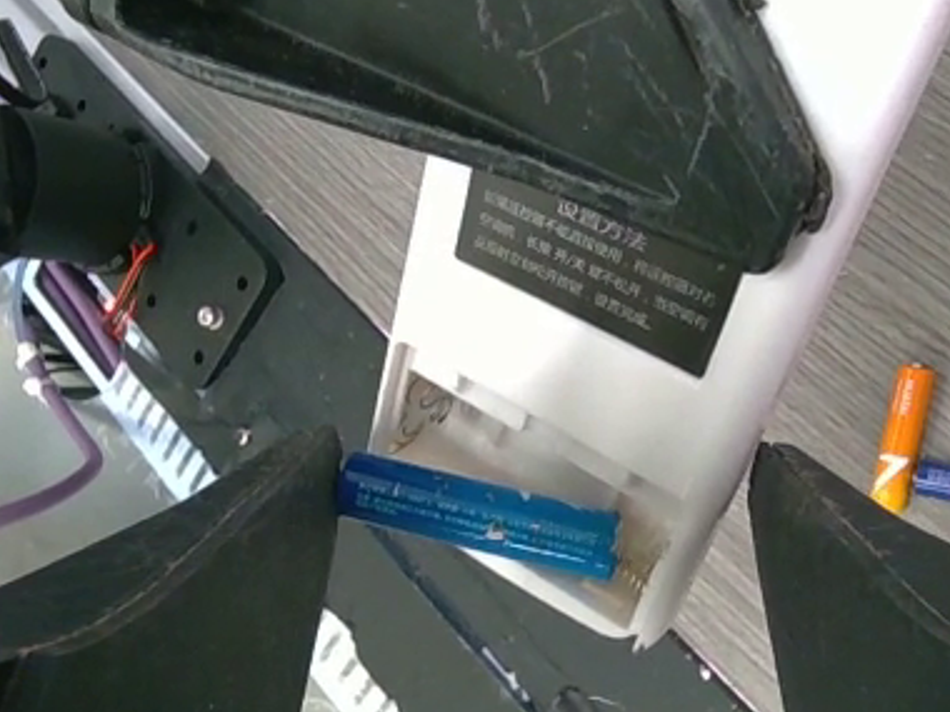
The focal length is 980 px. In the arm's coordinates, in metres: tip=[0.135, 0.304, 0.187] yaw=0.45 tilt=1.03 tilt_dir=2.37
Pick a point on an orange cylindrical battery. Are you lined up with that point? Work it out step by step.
Orange cylindrical battery: pixel (916, 383)
Going straight down, the gripper lands at: (543, 457)
Error right in the image ≈ 0.026 m
Error up in the image ≈ 0.014 m
Image right, in the arm's axes = (cos(yaw), sin(yaw)) = (cos(0.45), sin(0.45)) = (0.900, 0.435)
Image up, in the arm's axes = (-sin(yaw), cos(yaw)) = (-0.435, 0.900)
Move = error right × image right + error up × image up = 0.026 × (0.900, 0.435) + 0.014 × (-0.435, 0.900) = (0.017, 0.024) m
Goal = tip + move = (0.135, 0.304) + (0.017, 0.024) = (0.152, 0.328) m
Length of the move = √(0.017² + 0.024²) = 0.029 m
Lined up (within 0.02 m)? 0.029 ≥ 0.02, so no
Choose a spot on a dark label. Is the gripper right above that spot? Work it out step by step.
Dark label: pixel (661, 296)
Going straight down, the gripper lands at: (543, 457)
Error right in the image ≈ 0.029 m
Error up in the image ≈ 0.021 m
Image right, in the arm's axes = (cos(yaw), sin(yaw)) = (cos(0.45), sin(0.45)) = (0.900, 0.435)
Image up, in the arm's axes = (-sin(yaw), cos(yaw)) = (-0.435, 0.900)
Move = error right × image right + error up × image up = 0.029 × (0.900, 0.435) + 0.021 × (-0.435, 0.900) = (0.017, 0.032) m
Goal = tip + move = (0.135, 0.304) + (0.017, 0.032) = (0.152, 0.336) m
Length of the move = √(0.017² + 0.032²) = 0.036 m
Lined up (within 0.02 m)? 0.036 ≥ 0.02, so no
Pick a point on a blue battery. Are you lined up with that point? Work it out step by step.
Blue battery: pixel (398, 495)
Going straight down, the gripper lands at: (543, 457)
Error right in the image ≈ -0.013 m
Error up in the image ≈ -0.005 m
Image right, in the arm's axes = (cos(yaw), sin(yaw)) = (cos(0.45), sin(0.45)) = (0.900, 0.435)
Image up, in the arm's axes = (-sin(yaw), cos(yaw)) = (-0.435, 0.900)
Move = error right × image right + error up × image up = -0.013 × (0.900, 0.435) + (-0.005) × (-0.435, 0.900) = (-0.010, -0.010) m
Goal = tip + move = (0.135, 0.304) + (-0.010, -0.010) = (0.125, 0.294) m
Length of the move = √((-0.010)² + (-0.010)²) = 0.014 m
Lined up (within 0.02 m)? 0.014 < 0.02, so yes
